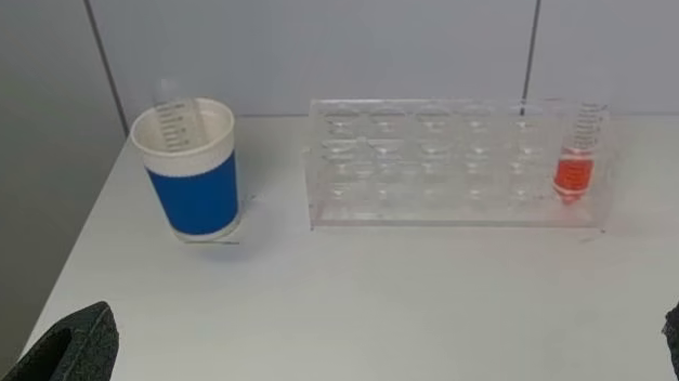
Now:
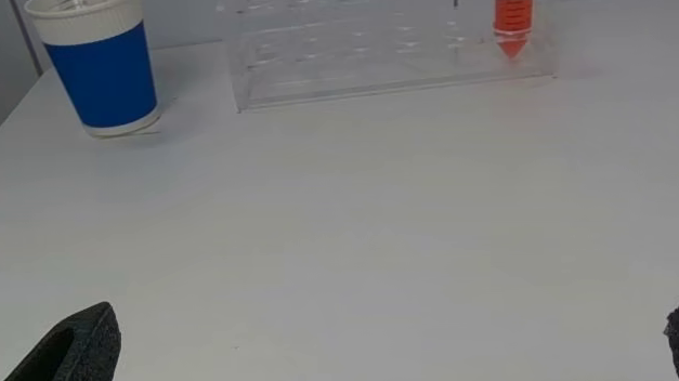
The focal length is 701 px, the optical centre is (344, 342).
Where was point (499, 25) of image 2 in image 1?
[559, 182]
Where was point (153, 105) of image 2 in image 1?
[234, 214]
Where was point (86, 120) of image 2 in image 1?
[175, 226]
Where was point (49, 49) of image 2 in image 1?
[151, 174]
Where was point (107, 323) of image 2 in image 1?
on the gripper
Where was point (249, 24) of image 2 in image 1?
[328, 137]
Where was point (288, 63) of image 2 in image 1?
[361, 182]
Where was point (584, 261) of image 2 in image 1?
out of view
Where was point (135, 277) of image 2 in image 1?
out of view
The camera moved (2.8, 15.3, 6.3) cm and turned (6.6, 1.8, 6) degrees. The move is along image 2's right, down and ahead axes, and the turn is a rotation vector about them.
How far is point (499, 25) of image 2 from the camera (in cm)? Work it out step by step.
In image 1: (559, 182)
Lens distortion: small
With the camera's turn undone = (559, 182) rotated by (-6.6, -1.8, -6) degrees = (518, 246)
Shift in y = 246 - 25 = 221 px
Pixels from centre = 246 - 342 = -96 px
Depth = (focal length * move down - pixels from centre * move ahead) / shift = (701 * 15.3 - (-96) * 6.3) / 221 = (10725.3 - (-604.8)) / 221 = 11330.1 / 221 = 51.3 cm
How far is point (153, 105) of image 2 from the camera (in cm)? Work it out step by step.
In image 1: (234, 214)
Lens distortion: small
With the camera's turn undone = (234, 214) rotated by (-6.6, -1.8, -6) degrees = (204, 309)
Shift in y = 309 - 105 = 204 px
Pixels from centre = 309 - 342 = -33 px
Depth = (focal length * move down - pixels from centre * move ahead) / shift = (701 * 15.3 - (-33) * 6.3) / 204 = (10725.3 - (-207.9)) / 204 = 10933.2 / 204 = 53.6 cm
